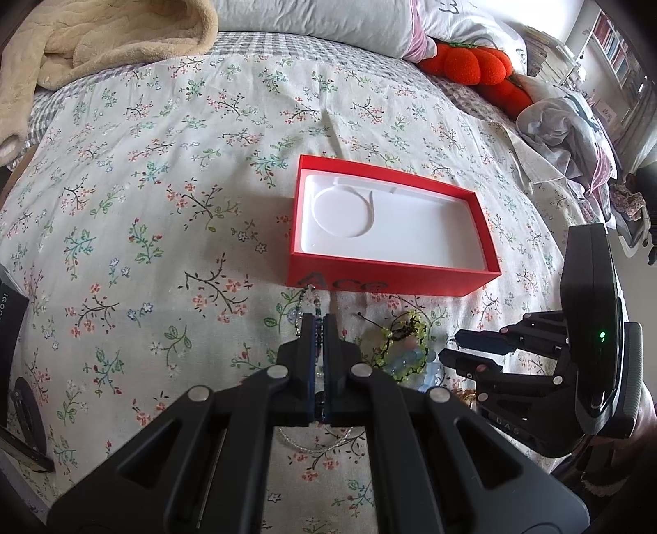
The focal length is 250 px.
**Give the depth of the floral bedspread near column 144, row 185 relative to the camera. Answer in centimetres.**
Around 20.8 centimetres.

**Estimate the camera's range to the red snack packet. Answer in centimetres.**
No red snack packet in view, so I can't say.

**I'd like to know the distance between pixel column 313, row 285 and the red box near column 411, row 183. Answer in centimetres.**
Around 12.8 centimetres, point to point.

